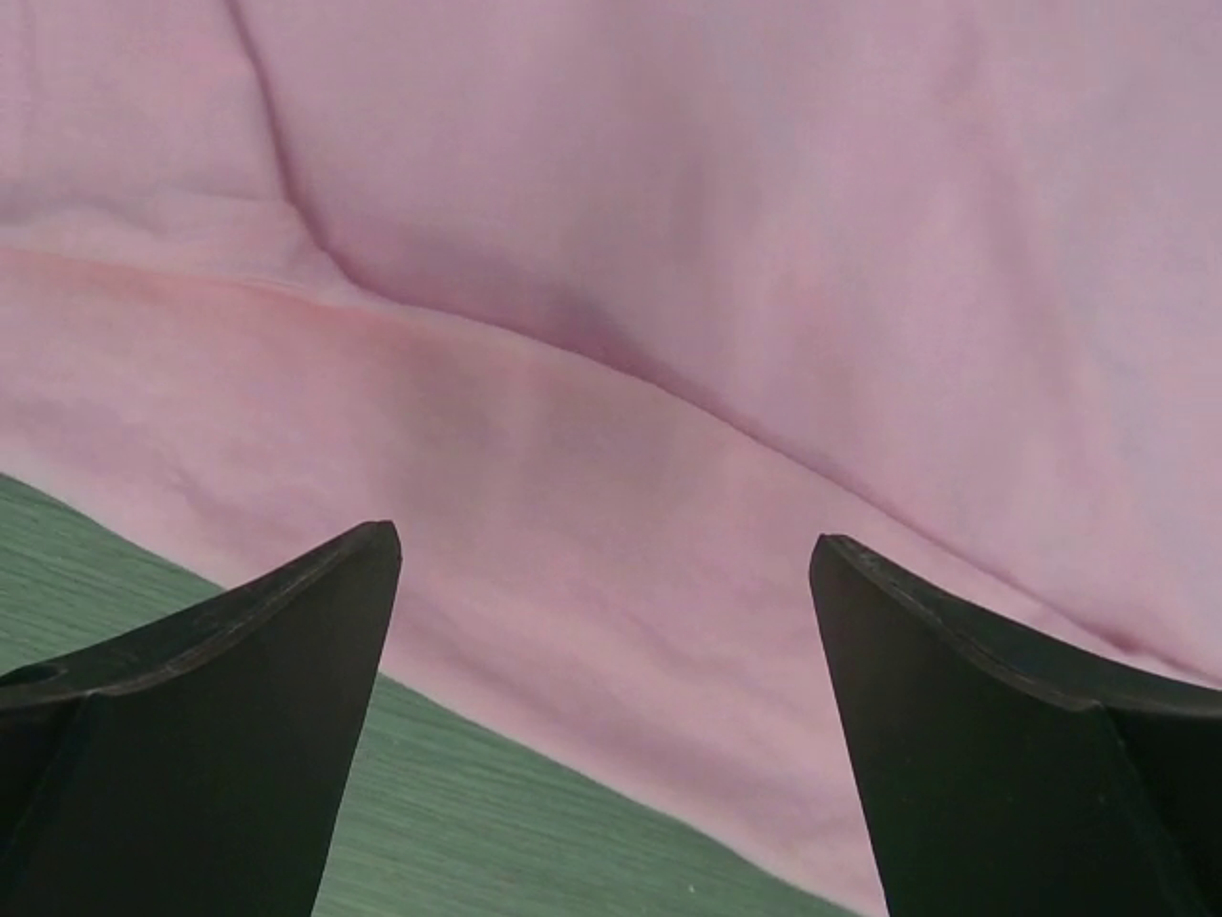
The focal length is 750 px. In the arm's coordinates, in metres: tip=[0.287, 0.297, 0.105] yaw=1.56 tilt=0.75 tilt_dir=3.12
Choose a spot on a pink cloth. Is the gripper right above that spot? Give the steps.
Pink cloth: at (804, 268)
Spot straight below the gripper: (601, 481)
Error right in the picture ≈ 0.062 m
Error up in the picture ≈ 0.067 m
Picture right, in the arm's axes = (cos(yaw), sin(yaw)) = (cos(1.56), sin(1.56)) = (0.011, 1.000)
Picture up, in the arm's axes = (-sin(yaw), cos(yaw)) = (-1.000, 0.011)
Move = error right * picture right + error up * picture up = 0.062 * (0.011, 1.000) + 0.067 * (-1.000, 0.011) = (-0.066, 0.063) m
Target = tip + move = (0.287, 0.297) + (-0.066, 0.063) = (0.221, 0.360) m
Length of the move = sqrt((-0.066)^2 + 0.063^2) = 0.091 m
Lined up (within 0.02 m)? 0.091 >= 0.02, so no
